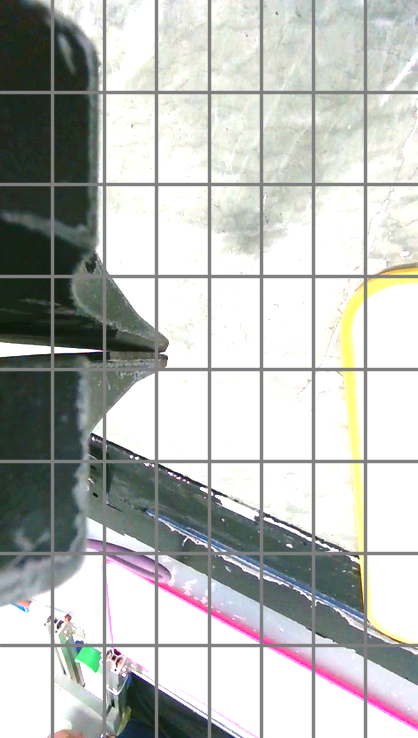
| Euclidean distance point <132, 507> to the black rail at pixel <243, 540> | 0.105 metres |
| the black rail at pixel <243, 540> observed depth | 0.303 metres |
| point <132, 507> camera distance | 0.342 metres |
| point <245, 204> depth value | 0.170 metres |
